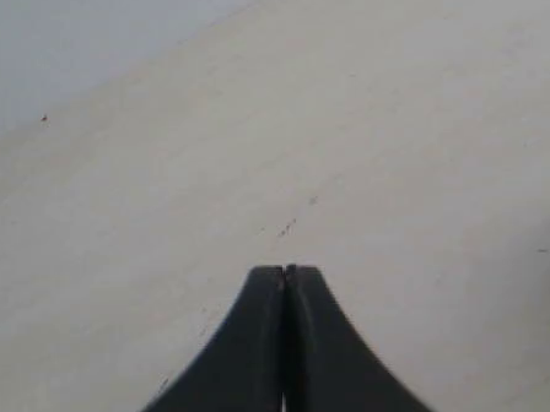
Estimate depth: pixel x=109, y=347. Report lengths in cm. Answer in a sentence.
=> From where the picture was taken, pixel x=109, y=347 is about 37.5 centimeters away.
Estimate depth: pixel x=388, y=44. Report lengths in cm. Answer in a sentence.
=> From where the picture was taken, pixel x=388, y=44 is about 46.9 centimeters away.
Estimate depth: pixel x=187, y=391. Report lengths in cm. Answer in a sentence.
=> From where the picture was taken, pixel x=187, y=391 is about 7.6 centimeters away.
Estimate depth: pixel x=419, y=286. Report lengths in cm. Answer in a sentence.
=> From where the picture was taken, pixel x=419, y=286 is about 30.6 centimeters away.
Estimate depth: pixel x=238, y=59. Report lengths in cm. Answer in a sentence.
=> From where the picture was taken, pixel x=238, y=59 is about 56.3 centimeters away.
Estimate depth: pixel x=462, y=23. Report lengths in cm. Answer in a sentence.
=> From where the picture was taken, pixel x=462, y=23 is about 44.3 centimeters away.
